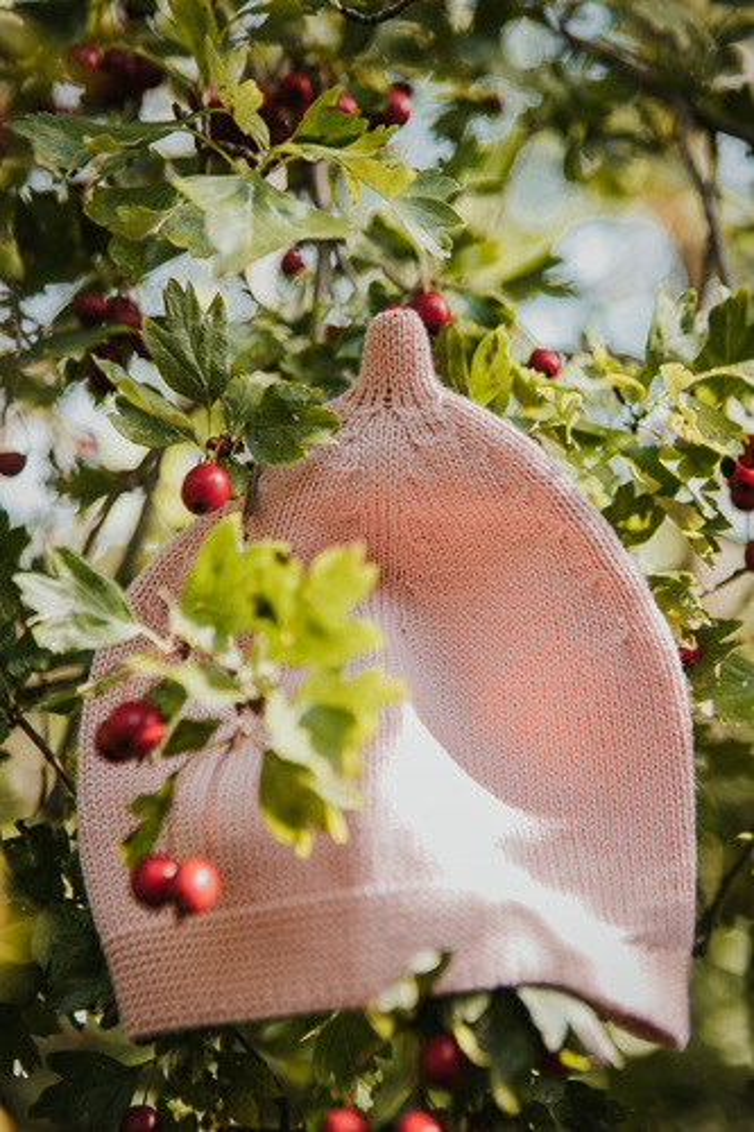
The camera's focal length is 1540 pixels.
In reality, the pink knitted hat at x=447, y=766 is 16.7cm wide.
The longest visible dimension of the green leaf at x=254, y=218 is 4.6cm.
